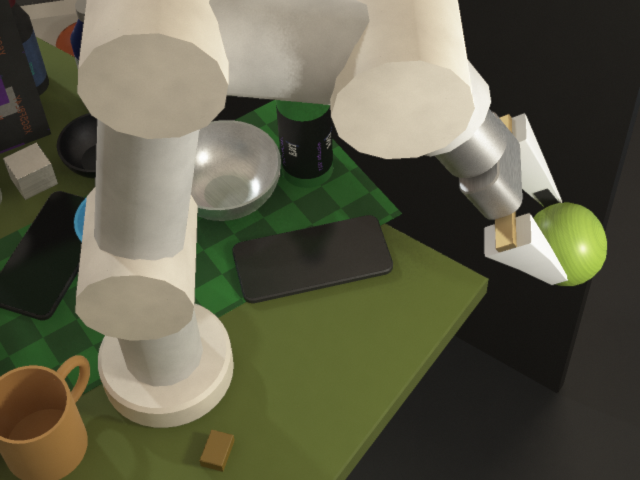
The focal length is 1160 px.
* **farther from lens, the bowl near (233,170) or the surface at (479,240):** the surface at (479,240)
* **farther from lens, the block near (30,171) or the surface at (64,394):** the block near (30,171)
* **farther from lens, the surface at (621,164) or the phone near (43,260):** the surface at (621,164)
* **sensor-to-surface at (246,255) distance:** 1.21 metres
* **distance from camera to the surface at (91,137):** 1.31 metres
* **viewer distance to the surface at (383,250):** 1.21 metres
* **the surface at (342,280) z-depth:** 1.19 metres
